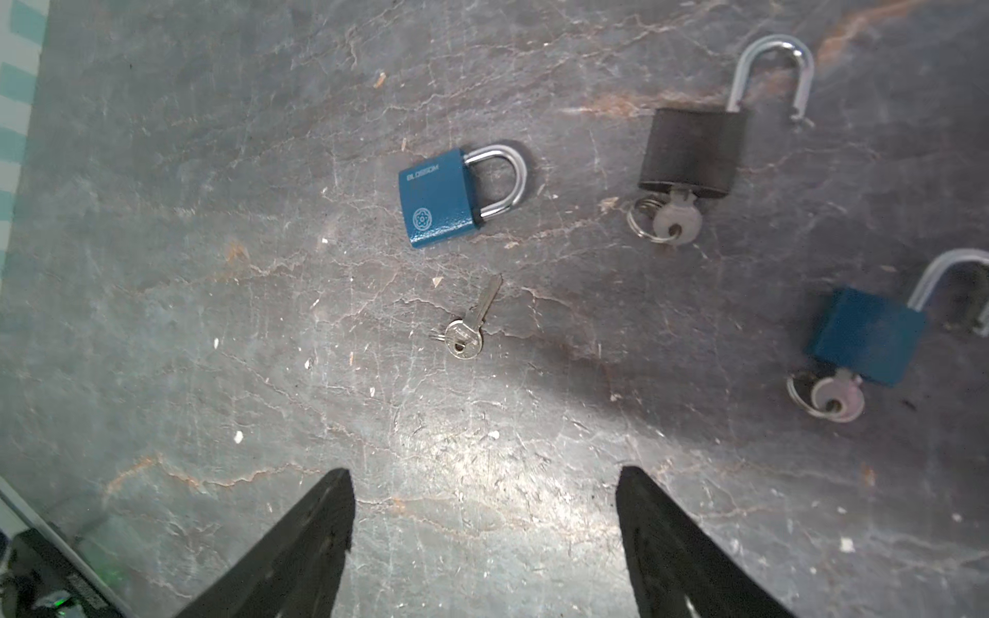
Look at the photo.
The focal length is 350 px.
> If the photo were rotated a quarter turn clockwise, would the black padlock at pixel <691, 152> end up nearer the top or bottom?
bottom
> In a horizontally flipped copy of this photo, is the black padlock at pixel <691, 152> to the left or right of the smaller blue padlock at pixel <869, 338>?
right
> To push the smaller blue padlock at pixel <869, 338> off the nearer of the photo's left and right edges, which side of it do I poke, left or right?
left
